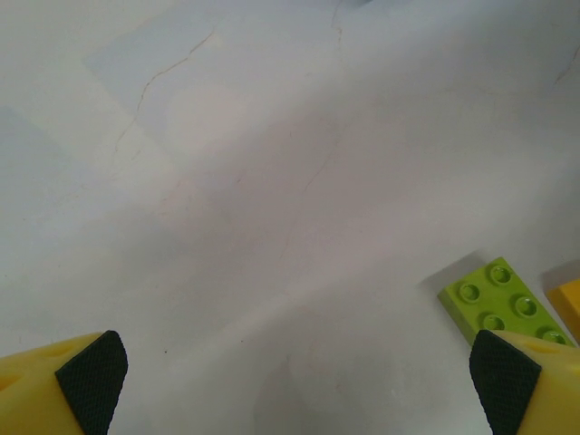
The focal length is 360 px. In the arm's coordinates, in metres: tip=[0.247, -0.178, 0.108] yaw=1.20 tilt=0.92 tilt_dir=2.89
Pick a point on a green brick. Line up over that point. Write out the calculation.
Green brick: at (490, 299)
Spot straight below the gripper: (327, 369)
Offset right in the image ≈ 0.076 m
Offset up in the image ≈ 0.026 m
Image right, in the arm's axes = (cos(yaw), sin(yaw)) = (cos(1.20), sin(1.20)) = (0.362, 0.932)
Image up, in the arm's axes = (-sin(yaw), cos(yaw)) = (-0.932, 0.362)
Move = offset right × image right + offset up × image up = 0.076 × (0.362, 0.932) + 0.026 × (-0.932, 0.362) = (0.003, 0.080) m
Target = tip + move = (0.247, -0.178) + (0.003, 0.080) = (0.250, -0.098) m
Length of the move = √(0.003² + 0.080²) = 0.080 m
Lined up before the move (within 0.02 m)? 0.080 ≥ 0.02, so no
